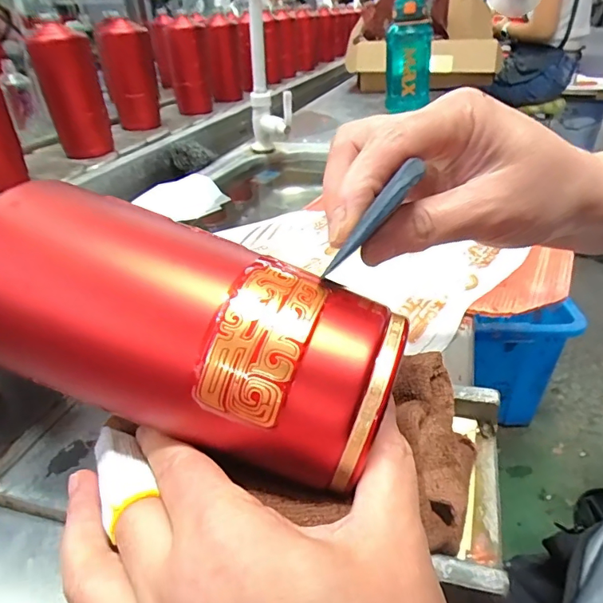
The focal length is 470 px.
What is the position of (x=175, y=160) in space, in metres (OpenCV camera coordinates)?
(-0.202, -0.225, 0.754)

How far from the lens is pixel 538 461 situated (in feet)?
3.38

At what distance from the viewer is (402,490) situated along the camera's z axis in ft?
0.51

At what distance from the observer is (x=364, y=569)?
128 millimetres

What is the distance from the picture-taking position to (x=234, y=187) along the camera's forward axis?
73.7 centimetres

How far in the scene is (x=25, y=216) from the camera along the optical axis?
0.18m

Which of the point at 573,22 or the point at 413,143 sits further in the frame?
the point at 573,22

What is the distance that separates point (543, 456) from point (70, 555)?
1.11 meters

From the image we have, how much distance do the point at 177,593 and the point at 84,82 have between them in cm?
76.6

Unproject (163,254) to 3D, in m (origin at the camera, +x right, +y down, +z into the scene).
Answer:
(-0.057, -0.020, 0.194)

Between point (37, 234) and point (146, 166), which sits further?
point (146, 166)

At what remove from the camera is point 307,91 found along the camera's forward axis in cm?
143.3

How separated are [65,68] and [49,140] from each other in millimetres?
154

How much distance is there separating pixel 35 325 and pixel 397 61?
3.340 ft

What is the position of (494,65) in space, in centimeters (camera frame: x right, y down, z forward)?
(51.2, -62.4, 124.8)

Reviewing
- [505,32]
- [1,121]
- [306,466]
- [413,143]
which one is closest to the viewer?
[306,466]

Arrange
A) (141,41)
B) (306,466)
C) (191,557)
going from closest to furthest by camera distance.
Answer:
(191,557) → (306,466) → (141,41)

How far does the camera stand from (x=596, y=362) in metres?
1.31

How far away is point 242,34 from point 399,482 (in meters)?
1.28

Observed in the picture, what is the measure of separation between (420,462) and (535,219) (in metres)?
0.12

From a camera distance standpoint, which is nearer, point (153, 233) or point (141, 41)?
point (153, 233)

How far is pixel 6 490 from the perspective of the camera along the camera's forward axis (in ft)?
0.76

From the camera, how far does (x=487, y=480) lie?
21.2 centimetres
